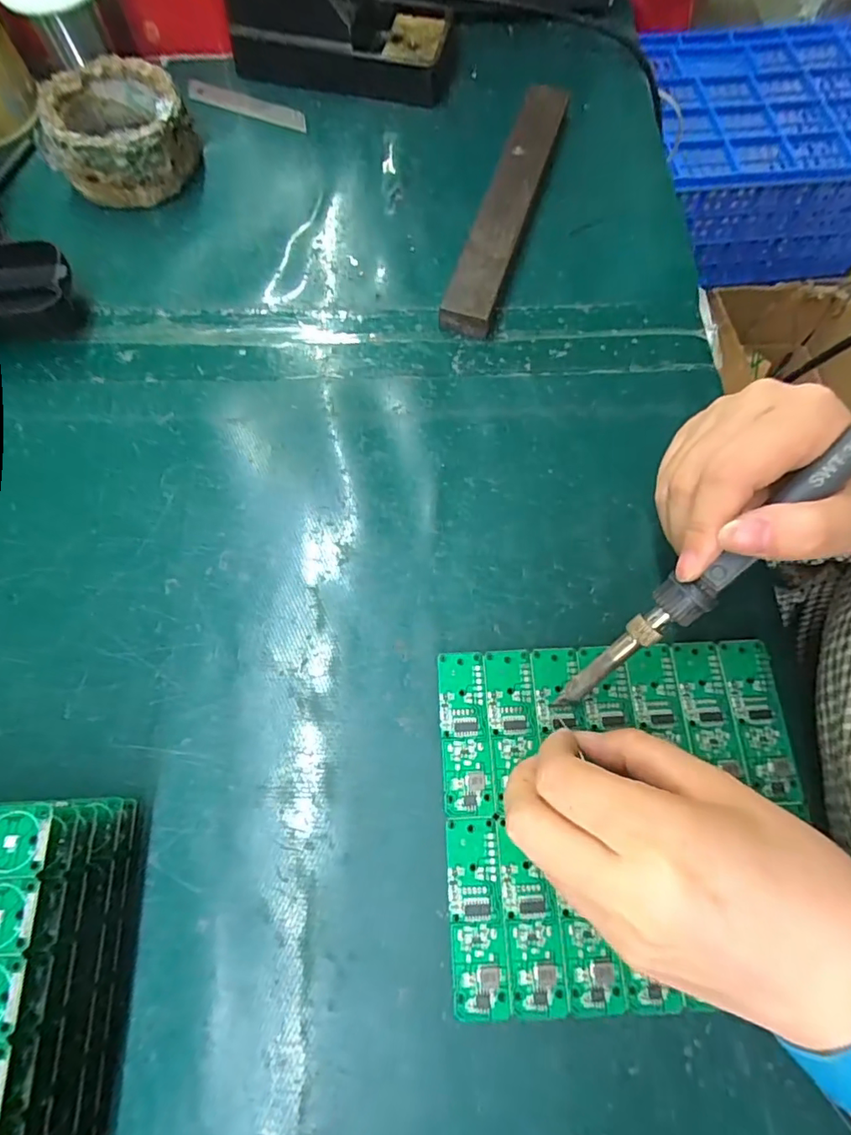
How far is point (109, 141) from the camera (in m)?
0.323
